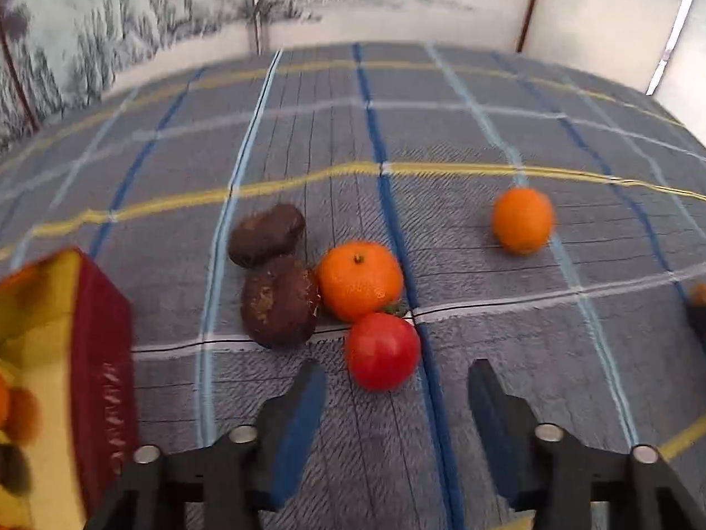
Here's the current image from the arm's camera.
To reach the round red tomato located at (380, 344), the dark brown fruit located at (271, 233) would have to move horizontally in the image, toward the right.
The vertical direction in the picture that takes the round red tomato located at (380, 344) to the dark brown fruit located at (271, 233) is up.
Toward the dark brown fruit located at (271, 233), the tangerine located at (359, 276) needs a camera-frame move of 4 cm left, 2 cm up and 1 cm forward.
